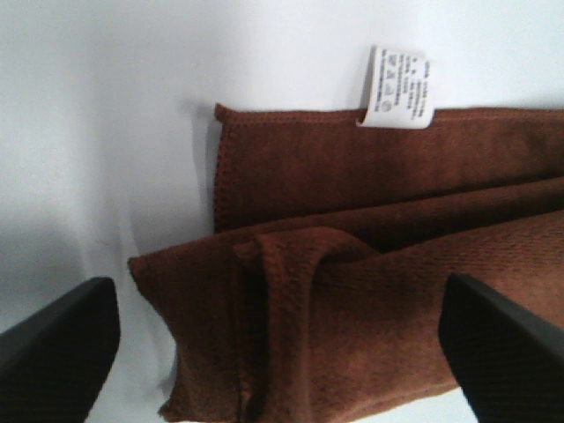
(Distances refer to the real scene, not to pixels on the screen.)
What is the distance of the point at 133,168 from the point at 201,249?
0.123ft

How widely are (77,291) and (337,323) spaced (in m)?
0.065

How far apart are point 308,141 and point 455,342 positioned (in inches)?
3.12

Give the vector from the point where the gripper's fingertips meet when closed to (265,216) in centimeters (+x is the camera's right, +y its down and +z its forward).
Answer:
(-0.5, -2.3, 3.2)

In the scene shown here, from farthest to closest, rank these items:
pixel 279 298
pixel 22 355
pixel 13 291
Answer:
1. pixel 13 291
2. pixel 279 298
3. pixel 22 355

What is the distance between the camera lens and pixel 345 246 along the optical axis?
0.417 feet

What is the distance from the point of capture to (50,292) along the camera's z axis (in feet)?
0.439

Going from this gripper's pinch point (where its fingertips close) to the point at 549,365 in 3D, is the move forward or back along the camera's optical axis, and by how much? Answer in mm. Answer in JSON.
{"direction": "back", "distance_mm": 42}

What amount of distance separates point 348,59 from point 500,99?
0.074 metres

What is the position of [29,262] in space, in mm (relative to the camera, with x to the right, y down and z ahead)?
(-75, 21, 131)

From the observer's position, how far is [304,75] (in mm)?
157

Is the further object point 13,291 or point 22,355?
point 13,291

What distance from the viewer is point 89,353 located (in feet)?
0.338

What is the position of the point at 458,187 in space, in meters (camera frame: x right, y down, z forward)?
(0.074, -0.002, 0.181)

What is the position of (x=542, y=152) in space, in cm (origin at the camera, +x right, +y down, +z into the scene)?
(11.7, -1.8, 19.5)

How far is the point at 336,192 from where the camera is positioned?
0.162m

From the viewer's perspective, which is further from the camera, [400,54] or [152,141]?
[400,54]

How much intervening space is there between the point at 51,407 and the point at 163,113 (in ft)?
0.287

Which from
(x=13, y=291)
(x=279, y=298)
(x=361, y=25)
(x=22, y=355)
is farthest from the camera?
(x=361, y=25)

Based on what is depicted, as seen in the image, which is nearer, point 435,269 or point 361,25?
point 435,269

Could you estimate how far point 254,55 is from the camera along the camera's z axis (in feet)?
0.493

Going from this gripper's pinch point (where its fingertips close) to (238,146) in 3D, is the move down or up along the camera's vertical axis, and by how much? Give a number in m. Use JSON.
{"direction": "up", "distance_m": 0.047}

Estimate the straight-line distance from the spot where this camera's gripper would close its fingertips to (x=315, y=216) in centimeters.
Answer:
4.0

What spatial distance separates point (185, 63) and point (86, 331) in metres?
0.086

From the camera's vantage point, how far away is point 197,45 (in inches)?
5.66

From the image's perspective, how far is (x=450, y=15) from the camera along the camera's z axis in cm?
17.5

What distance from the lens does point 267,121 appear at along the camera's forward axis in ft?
0.494
